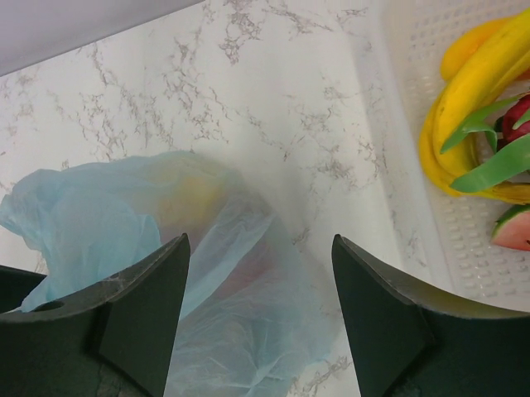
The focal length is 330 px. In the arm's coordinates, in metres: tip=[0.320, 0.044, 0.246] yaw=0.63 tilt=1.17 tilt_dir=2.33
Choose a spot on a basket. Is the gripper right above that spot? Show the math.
Basket: pixel (444, 231)
Going straight down, the gripper lands at: (322, 274)
Gap right in the image ≈ 0.130 m
Gap up in the image ≈ 0.039 m
Image right, in the arm's axes = (cos(yaw), sin(yaw)) = (cos(0.63), sin(0.63)) = (0.808, 0.589)
Image up, in the arm's axes = (-sin(yaw), cos(yaw)) = (-0.589, 0.808)
Move = gap right · image right + gap up · image up = 0.130 · (0.808, 0.589) + 0.039 · (-0.589, 0.808) = (0.082, 0.108) m
Target = tip + move = (0.320, 0.044) + (0.082, 0.108) = (0.402, 0.152) m
Length of the move = √(0.082² + 0.108²) = 0.136 m
Lined up (within 0.02 m)? 0.136 ≥ 0.02, so no
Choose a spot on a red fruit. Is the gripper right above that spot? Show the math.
Red fruit: pixel (512, 116)
Going straight down, the gripper lands at: (322, 274)
Gap right in the image ≈ 0.181 m
Gap up in the image ≈ 0.122 m
Image right, in the arm's axes = (cos(yaw), sin(yaw)) = (cos(0.63), sin(0.63)) = (0.808, 0.589)
Image up, in the arm's axes = (-sin(yaw), cos(yaw)) = (-0.589, 0.808)
Move = gap right · image right + gap up · image up = 0.181 · (0.808, 0.589) + 0.122 · (-0.589, 0.808) = (0.074, 0.205) m
Target = tip + move = (0.320, 0.044) + (0.074, 0.205) = (0.394, 0.249) m
Length of the move = √(0.074² + 0.205²) = 0.218 m
Lined up (within 0.02 m)? 0.218 ≥ 0.02, so no
